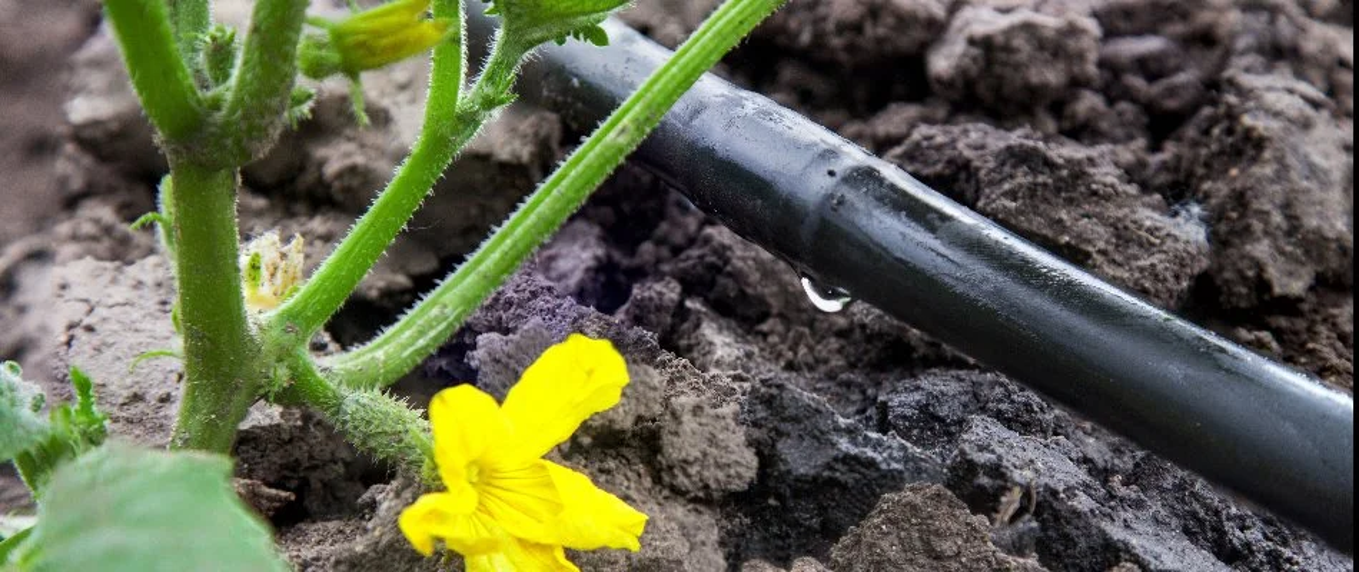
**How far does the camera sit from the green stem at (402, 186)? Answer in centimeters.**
21.7 cm

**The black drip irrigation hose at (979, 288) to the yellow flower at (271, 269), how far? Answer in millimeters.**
102 mm

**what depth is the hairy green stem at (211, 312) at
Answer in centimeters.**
20.6 cm

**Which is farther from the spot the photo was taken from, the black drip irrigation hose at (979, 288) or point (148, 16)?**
The black drip irrigation hose at (979, 288)

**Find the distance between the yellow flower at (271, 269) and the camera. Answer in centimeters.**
24.1 cm

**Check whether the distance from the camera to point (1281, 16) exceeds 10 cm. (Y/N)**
Y

